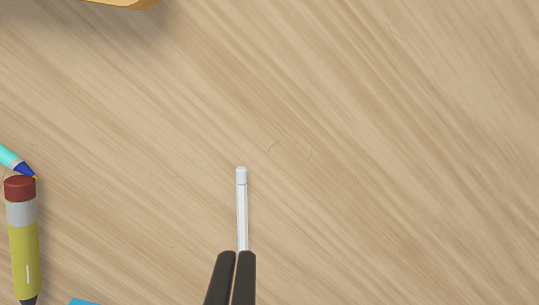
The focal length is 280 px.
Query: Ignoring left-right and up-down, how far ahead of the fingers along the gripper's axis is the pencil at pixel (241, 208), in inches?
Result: About 3.5 in
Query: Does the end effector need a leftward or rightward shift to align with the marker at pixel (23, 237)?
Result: Left
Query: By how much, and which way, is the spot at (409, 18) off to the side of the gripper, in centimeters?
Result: 8.4 cm right
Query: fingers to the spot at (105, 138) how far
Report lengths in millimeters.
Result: About 132 mm
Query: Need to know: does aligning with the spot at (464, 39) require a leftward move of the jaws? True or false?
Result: False
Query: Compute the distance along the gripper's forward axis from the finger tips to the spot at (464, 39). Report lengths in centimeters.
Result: About 9.1 cm
